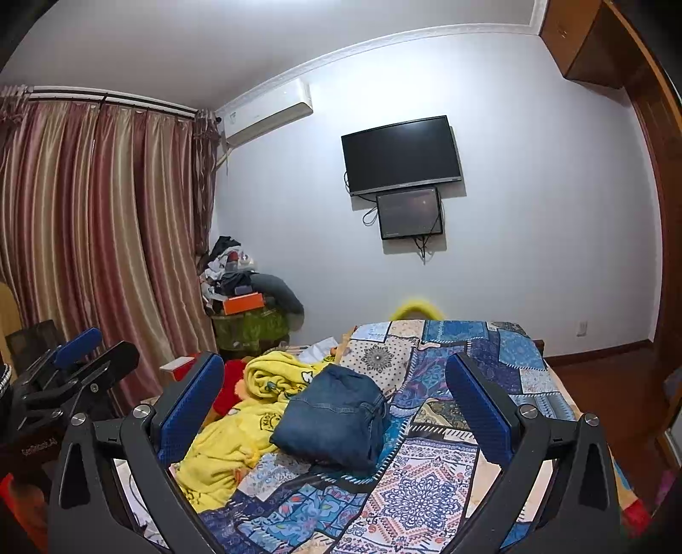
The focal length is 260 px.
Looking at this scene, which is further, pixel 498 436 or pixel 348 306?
pixel 348 306

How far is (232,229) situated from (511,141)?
2.27m

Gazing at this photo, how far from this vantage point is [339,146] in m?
1.66

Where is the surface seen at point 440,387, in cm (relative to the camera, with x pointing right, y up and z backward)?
(30.3, -29.6, -65.6)

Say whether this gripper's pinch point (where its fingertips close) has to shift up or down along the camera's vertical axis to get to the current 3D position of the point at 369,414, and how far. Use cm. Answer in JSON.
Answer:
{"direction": "down", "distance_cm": 24.2}

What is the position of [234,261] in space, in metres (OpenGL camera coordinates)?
(-0.731, 0.153, -1.858)

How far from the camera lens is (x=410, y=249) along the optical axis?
63.55 inches

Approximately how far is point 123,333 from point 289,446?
5.019ft

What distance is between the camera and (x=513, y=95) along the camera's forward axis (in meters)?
1.08

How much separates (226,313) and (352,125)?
1535 millimetres

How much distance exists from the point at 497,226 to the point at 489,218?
0.07 meters

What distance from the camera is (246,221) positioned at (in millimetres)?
2111

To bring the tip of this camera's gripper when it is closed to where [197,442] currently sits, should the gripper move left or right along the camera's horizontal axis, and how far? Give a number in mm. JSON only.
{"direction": "left", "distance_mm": 364}

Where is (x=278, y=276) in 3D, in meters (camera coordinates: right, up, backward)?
(-0.430, 0.042, -2.062)

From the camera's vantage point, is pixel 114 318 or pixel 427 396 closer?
pixel 427 396

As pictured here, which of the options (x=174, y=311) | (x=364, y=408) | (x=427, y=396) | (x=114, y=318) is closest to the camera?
(x=364, y=408)

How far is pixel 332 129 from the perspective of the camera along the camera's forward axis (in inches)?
65.37

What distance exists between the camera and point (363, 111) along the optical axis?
153.9 cm

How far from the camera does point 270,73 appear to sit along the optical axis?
163.5 cm

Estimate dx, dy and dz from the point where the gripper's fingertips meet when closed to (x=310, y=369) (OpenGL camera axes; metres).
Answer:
(-0.073, -0.245, -0.690)

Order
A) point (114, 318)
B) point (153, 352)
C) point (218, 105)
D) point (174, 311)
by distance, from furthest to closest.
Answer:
point (218, 105) → point (174, 311) → point (153, 352) → point (114, 318)

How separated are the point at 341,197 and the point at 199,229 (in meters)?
1.26

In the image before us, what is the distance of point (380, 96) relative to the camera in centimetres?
146.6

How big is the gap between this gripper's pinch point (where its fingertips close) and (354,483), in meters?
0.43

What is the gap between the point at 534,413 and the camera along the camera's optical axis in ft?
0.20

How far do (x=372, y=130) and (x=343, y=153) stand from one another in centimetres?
25.1

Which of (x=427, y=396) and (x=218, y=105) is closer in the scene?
(x=427, y=396)
